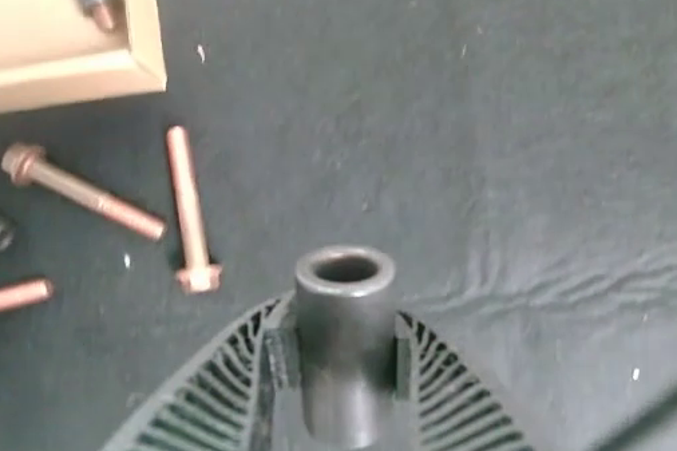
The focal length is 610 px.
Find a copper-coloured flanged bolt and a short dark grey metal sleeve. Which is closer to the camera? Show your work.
Copper-coloured flanged bolt: pixel (23, 161), depth ≈ 27.2 cm
Short dark grey metal sleeve: pixel (344, 304), depth ≈ 11.2 cm
Compare the depths: 11.2 < 27.2
Answer: short dark grey metal sleeve
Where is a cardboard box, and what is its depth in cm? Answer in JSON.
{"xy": [18, 47], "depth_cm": 27.7}
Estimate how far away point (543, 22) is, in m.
0.269
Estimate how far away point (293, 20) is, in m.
0.272
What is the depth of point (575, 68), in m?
0.269
